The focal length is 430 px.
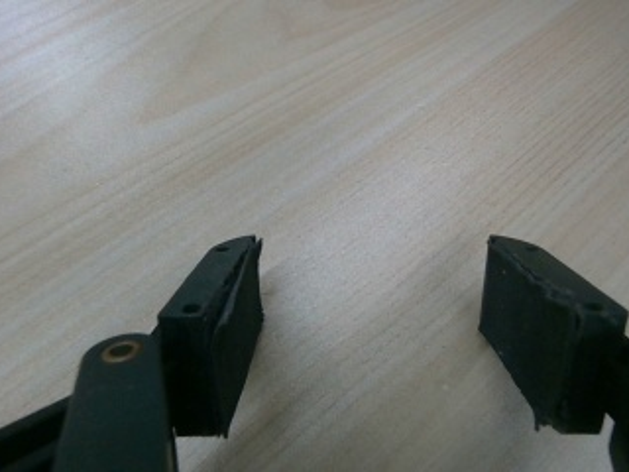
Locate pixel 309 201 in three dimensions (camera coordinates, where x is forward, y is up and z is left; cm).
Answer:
(12.3, 1.0, 0.1)

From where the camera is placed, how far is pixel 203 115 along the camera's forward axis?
0.136 meters

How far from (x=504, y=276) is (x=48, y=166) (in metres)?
0.128

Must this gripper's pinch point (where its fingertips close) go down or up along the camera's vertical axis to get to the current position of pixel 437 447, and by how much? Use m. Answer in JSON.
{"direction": "down", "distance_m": 0.041}

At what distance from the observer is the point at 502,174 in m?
0.125

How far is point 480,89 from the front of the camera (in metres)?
0.138

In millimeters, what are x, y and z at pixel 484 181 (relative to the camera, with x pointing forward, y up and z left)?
(124, 16, -51)

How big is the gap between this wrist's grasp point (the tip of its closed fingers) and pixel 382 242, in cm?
0.7

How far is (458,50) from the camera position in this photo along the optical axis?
0.477 feet

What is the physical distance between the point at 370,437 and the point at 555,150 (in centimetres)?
10.0

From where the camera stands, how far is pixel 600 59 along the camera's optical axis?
0.468 feet

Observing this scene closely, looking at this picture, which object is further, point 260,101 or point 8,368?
point 260,101

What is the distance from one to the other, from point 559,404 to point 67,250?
120 mm

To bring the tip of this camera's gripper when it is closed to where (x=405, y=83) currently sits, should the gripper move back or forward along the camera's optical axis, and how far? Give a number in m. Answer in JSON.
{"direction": "forward", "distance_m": 0.027}

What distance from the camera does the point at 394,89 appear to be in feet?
0.455

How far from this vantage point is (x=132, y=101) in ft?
0.455

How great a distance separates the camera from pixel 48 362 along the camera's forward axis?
106mm

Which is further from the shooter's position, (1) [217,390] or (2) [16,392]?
(2) [16,392]

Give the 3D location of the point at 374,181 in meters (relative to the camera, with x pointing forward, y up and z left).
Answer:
(0.125, 0.016, -0.018)

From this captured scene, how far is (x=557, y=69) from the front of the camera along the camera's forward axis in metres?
0.141

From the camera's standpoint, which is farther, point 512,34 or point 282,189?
point 512,34

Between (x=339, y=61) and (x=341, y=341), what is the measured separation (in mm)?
93

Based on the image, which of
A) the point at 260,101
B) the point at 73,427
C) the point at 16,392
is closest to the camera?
the point at 73,427

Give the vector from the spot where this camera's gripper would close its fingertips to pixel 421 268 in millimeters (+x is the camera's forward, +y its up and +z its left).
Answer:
(1, -1, -12)

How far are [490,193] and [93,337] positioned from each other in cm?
11.3

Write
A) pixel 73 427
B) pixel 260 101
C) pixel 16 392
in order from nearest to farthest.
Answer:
pixel 73 427, pixel 16 392, pixel 260 101

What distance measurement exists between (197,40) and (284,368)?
115mm
